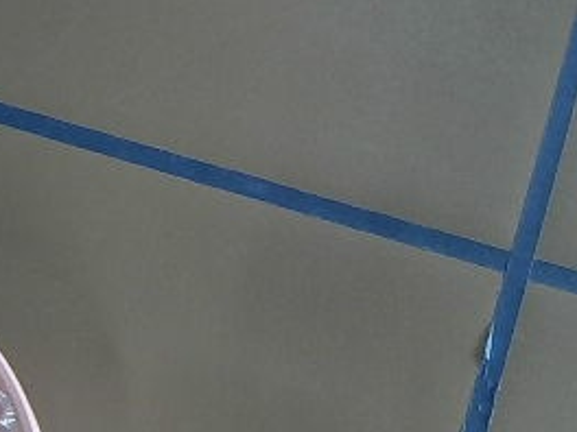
Query: So is pixel 468,14 further from the camera than 84cm, would you say?
Result: Nope.
Query: Is pixel 248,422 less than 60cm away from where the picture was taken?
Result: Yep.
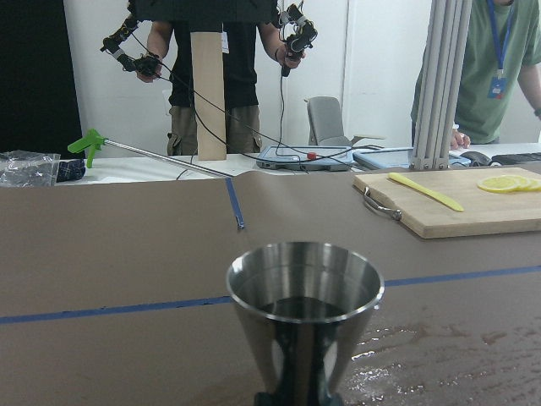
Query: So is pixel 379,293 further from the camera than 8cm, would you say?
Result: Yep.
Query: Is pixel 291,323 less than 30cm away from where the picture was taken?
Result: Yep.
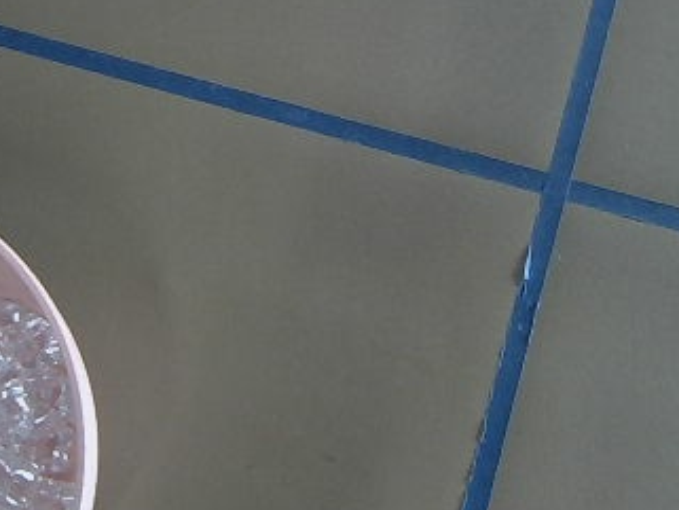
Query: So is pixel 45,468 further from the camera than 60cm, would you say?
Result: Nope.
Query: Is pixel 578,98 less than 22cm away from where the picture was taken?
Result: Nope.
